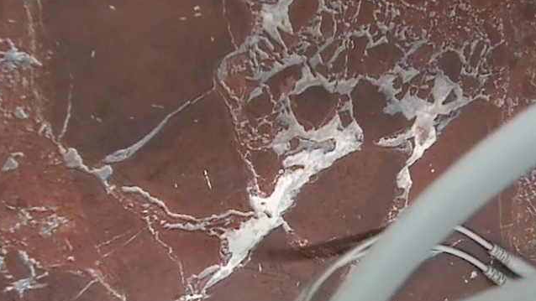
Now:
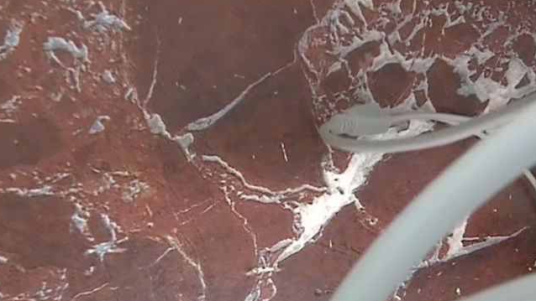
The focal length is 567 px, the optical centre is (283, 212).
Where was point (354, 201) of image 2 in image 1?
[282, 224]
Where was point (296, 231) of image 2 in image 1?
[223, 257]
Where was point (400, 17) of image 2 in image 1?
[321, 40]
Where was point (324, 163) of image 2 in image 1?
[249, 187]
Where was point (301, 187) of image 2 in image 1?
[226, 213]
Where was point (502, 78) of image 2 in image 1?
[429, 95]
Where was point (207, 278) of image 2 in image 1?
out of view
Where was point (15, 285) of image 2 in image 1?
out of view
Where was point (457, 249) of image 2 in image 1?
hidden
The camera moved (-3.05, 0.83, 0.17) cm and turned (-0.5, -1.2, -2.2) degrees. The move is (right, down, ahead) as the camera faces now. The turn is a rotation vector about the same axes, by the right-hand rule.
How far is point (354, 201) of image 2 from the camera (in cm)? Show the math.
Match in image 1: (282, 224)
Lens distortion: small
With the camera's turn undone = (282, 224) rotated by (0.5, 1.2, 2.2) degrees = (294, 219)
Parallax in x = 294 − 354 = -60 px
Pixels from centre = 294 − 283 = 11 px
Depth = (focal length × move right − pixels from centre × move ahead) / parallax = (567 × (-3.05) − 11 × 0.17) / (-60) = (-1729.35 − 1.87) / (-60) = -1731.22 / (-60) = 28.9 cm
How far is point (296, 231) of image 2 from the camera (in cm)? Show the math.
Match in image 1: (223, 257)
Lens distortion: small
With the camera's turn undone = (223, 257) rotated by (0.5, 1.2, 2.2) degrees = (233, 250)
Parallax in x = 233 − 296 = -63 px
Pixels from centre = 233 − 283 = -50 px
Depth = (focal length × move right − pixels from centre × move ahead) / parallax = (567 × (-3.05) − (-50) × 0.17) / (-63) = (-1729.35 − (-8.5)) / (-63) = -1720.85 / (-63) = 27.3 cm
